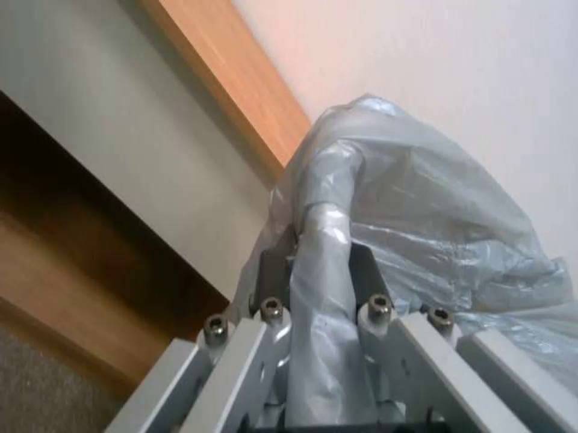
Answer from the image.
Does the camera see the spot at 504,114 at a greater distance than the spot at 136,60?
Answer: yes
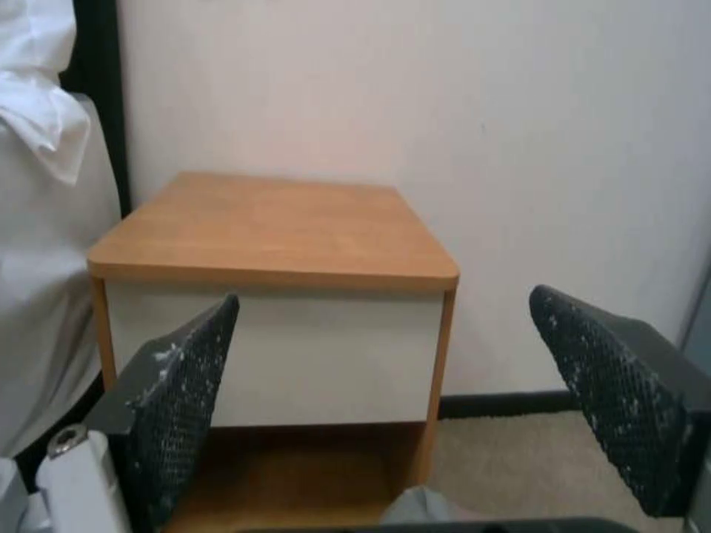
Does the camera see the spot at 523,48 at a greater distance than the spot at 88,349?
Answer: yes
